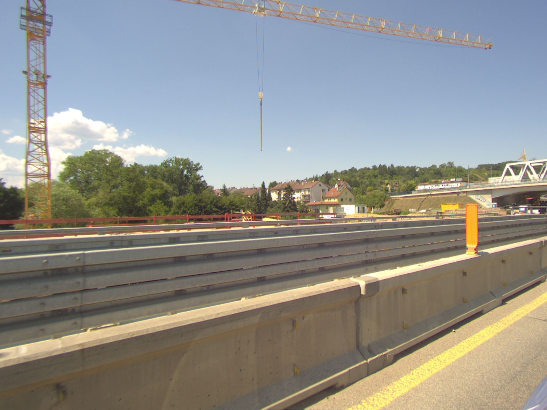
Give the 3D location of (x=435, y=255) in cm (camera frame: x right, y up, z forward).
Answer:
(308, -91, 628)

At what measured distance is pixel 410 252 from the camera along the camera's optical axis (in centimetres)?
585

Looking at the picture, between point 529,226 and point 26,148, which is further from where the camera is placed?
point 26,148

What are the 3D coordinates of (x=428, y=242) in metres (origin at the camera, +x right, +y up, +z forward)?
(2.88, -0.67, 6.15)

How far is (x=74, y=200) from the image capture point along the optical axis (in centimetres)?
5831

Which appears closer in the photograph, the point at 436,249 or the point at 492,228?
the point at 436,249

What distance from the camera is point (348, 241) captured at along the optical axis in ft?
16.3

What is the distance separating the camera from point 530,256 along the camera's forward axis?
6.15m

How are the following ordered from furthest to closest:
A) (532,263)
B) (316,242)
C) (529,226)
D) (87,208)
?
(87,208) > (529,226) > (532,263) > (316,242)

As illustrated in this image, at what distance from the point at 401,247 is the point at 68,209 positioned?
212 feet

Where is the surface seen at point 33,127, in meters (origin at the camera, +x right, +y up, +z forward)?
(-23.99, 7.52, 35.25)

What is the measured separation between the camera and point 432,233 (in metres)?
6.35

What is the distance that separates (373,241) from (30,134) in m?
39.5

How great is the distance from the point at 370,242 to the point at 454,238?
2.72 m

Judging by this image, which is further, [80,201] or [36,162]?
[80,201]

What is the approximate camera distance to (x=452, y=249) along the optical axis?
670 centimetres

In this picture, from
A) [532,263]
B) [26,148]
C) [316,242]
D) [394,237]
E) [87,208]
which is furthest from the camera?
[87,208]

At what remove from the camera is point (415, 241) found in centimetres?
589

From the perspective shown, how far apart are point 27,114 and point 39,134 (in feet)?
7.04

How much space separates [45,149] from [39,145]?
166cm

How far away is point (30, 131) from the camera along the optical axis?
3571 centimetres

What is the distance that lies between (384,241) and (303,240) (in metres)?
1.76

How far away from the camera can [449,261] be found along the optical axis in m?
8.09
